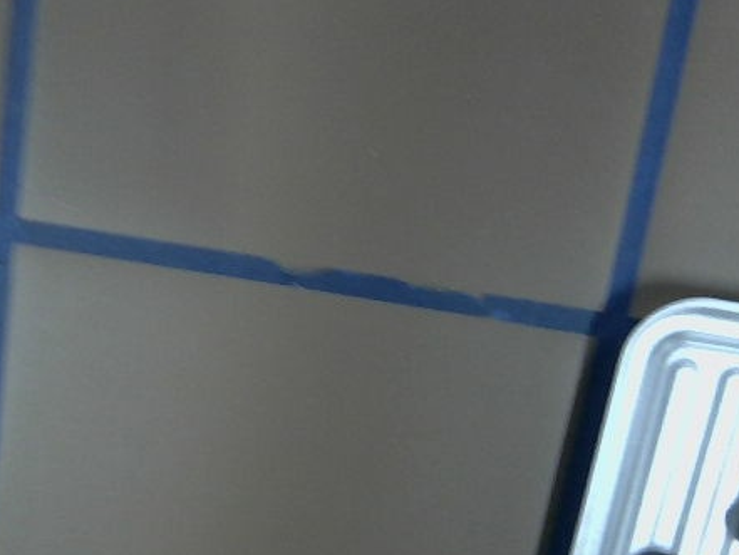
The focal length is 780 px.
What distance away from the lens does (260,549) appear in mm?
323

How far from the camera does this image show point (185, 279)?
30.7 cm

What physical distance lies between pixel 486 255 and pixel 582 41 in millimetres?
86

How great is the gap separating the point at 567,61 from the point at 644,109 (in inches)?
1.34

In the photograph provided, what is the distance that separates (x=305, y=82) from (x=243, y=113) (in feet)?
0.085

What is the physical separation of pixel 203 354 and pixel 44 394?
0.069 m

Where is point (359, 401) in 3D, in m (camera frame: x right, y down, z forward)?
(-0.004, 0.050, 0.313)

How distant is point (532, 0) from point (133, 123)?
0.155 meters

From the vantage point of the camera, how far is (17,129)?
0.984ft

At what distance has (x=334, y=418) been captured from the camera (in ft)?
1.030

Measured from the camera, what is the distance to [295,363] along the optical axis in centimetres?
31.1

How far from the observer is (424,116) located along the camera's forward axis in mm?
295

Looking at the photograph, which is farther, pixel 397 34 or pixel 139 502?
pixel 139 502

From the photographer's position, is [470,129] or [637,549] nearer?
[470,129]

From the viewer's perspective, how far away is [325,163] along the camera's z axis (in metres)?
0.299

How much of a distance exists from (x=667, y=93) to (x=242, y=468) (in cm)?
22.1

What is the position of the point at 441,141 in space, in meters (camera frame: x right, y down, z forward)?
(0.027, -0.051, 0.296)

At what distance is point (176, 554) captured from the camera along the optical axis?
32.5 centimetres

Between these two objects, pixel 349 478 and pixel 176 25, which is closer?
pixel 176 25

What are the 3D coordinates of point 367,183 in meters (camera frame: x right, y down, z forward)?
(-0.001, -0.036, 0.299)

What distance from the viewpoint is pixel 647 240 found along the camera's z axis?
0.982 feet
